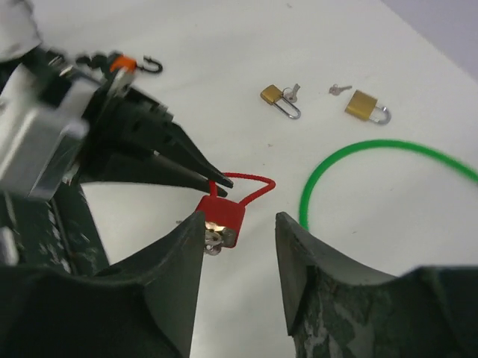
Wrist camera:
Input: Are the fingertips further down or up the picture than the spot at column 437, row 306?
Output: up
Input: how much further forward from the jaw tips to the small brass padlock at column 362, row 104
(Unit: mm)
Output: about 323 millimetres
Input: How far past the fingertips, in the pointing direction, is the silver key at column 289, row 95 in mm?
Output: about 338 millimetres
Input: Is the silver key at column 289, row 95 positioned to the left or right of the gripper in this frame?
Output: right
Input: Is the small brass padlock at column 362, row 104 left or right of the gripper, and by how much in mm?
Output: 197 millimetres right
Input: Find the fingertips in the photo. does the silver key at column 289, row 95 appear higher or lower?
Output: higher
